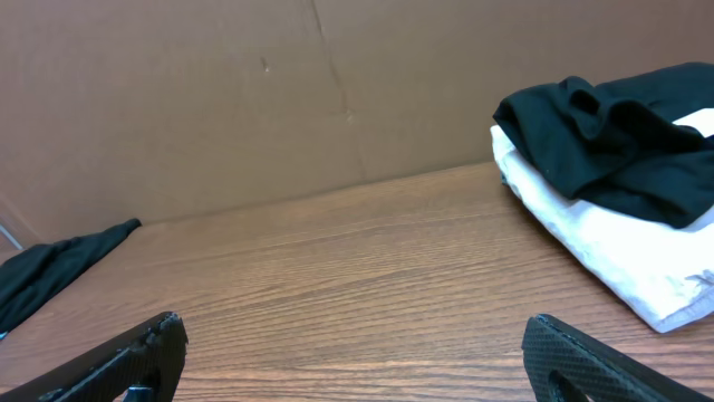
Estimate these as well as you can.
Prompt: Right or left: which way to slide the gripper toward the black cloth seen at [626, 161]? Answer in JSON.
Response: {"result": "right"}

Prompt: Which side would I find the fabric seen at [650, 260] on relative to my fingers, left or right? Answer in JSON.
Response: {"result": "right"}

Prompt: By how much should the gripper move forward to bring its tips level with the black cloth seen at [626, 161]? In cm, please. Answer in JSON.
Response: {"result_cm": 20.6}

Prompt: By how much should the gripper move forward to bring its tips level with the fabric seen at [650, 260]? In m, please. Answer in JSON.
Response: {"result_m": 0.153}

